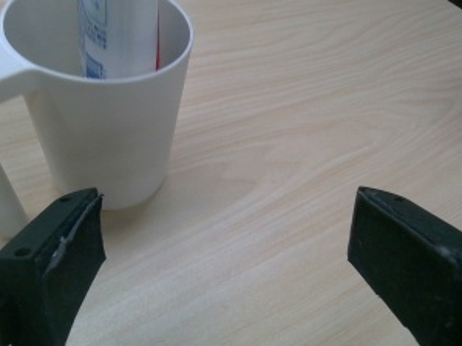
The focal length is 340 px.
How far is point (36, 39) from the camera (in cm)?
16.8
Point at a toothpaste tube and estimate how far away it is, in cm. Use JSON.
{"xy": [119, 22], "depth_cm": 11.6}
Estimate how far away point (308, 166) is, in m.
0.242
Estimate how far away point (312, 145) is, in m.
0.254
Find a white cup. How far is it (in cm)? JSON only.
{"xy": [105, 119], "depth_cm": 13.5}
